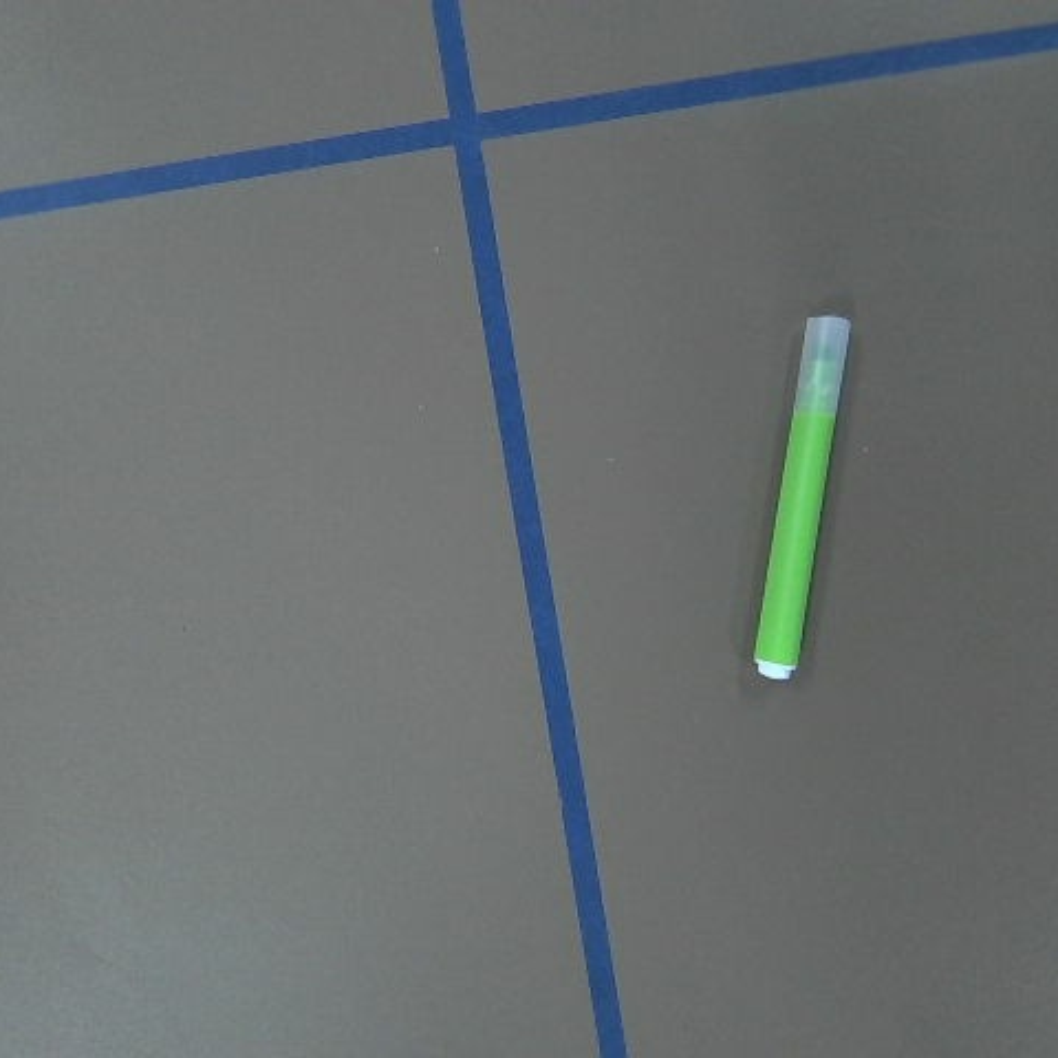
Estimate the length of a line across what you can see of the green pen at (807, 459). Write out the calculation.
True size ≈ 13.5 cm
Opposite edges: (772, 679), (830, 316)
Size in pixels = √((830 − 772)² + (679 − 316)²) = 368 px
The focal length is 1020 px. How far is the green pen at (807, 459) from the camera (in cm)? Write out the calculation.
Depth = focal length × true size / size in pixels = 1020 × 13.5 / 368 = 37.4 cm
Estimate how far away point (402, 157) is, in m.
0.383
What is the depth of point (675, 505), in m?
0.388
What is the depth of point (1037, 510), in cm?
38.9
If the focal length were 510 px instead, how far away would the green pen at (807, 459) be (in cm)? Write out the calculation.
Depth = focal length × true size / size in pixels = 510 × 13.5 / 368 = 18.7 cm
